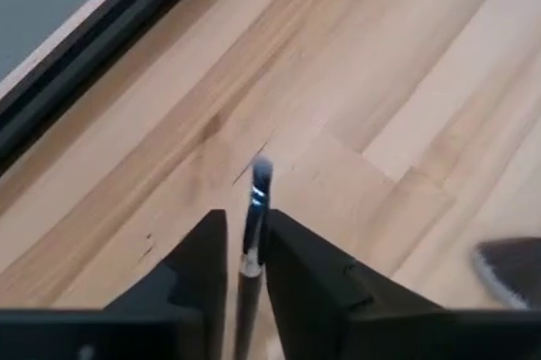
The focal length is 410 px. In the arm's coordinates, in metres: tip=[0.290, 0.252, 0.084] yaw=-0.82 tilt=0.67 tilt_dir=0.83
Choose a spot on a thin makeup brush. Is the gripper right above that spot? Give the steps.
Thin makeup brush: pixel (245, 312)
Spot straight below the gripper: (244, 259)
Gap right in the picture ≈ -0.001 m
Gap up in the picture ≈ -0.024 m
Picture right, in the arm's axes = (cos(yaw), sin(yaw)) = (cos(-0.82), sin(-0.82)) = (0.682, -0.731)
Picture up, in the arm's axes = (-sin(yaw), cos(yaw)) = (0.731, 0.682)
Move = gap right * picture right + gap up * picture up = -0.001 * (0.682, -0.731) + (-0.024) * (0.731, 0.682) = (-0.018, -0.016) m
Target = tip + move = (0.290, 0.252) + (-0.018, -0.016) = (0.272, 0.236) m
Distance to move = sqrt((-0.018)^2 + (-0.016)^2) = 0.024 m
Lined up (within 0.02 m)? 0.024 >= 0.02, so no
